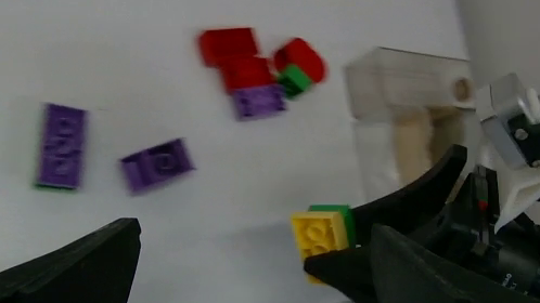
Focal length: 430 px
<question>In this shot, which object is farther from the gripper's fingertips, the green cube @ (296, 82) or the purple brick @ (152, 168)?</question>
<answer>the green cube</answer>
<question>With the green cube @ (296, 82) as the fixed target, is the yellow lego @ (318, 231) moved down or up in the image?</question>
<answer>up</answer>
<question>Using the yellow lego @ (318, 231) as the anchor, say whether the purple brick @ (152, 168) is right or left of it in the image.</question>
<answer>left</answer>
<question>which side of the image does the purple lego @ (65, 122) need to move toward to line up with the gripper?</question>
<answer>right</answer>
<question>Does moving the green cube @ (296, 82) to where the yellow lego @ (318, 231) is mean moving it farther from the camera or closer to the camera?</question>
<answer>closer</answer>
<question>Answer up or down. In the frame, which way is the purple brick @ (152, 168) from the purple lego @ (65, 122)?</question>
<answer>down</answer>
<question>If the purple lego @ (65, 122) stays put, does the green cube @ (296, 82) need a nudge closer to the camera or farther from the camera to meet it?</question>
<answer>closer</answer>
